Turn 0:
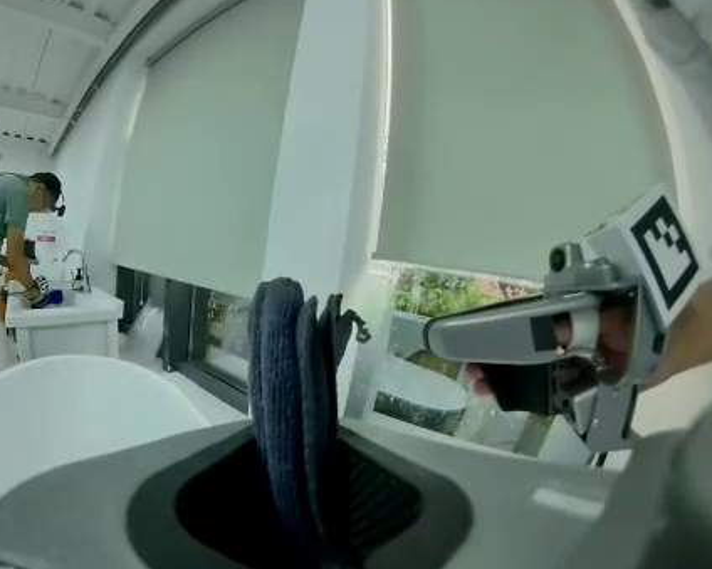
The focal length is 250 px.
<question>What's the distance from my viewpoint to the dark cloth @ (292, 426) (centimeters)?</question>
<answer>7.6 cm.</answer>
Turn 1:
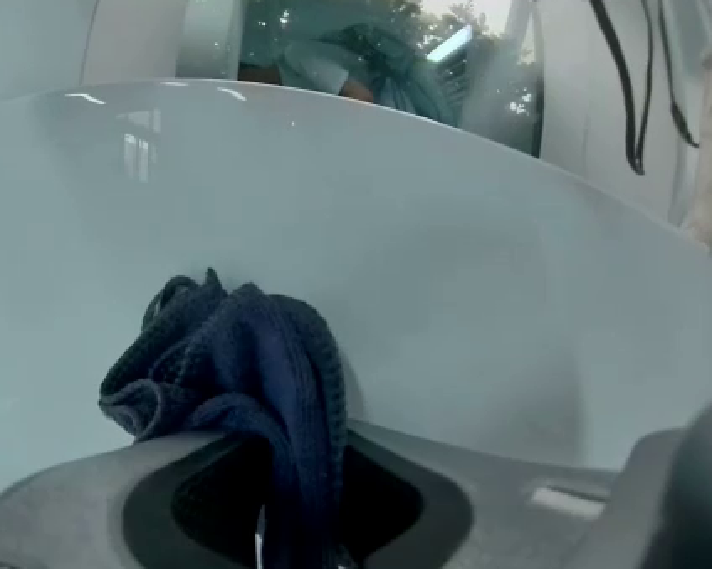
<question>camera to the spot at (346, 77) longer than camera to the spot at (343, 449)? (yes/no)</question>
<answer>Yes.</answer>
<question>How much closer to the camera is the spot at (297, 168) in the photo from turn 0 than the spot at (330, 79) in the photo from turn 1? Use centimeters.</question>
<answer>53.0 cm.</answer>
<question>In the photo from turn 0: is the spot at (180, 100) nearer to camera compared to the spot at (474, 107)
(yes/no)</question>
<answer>No.</answer>
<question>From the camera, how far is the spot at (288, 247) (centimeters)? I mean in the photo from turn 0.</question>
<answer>54.2 cm.</answer>
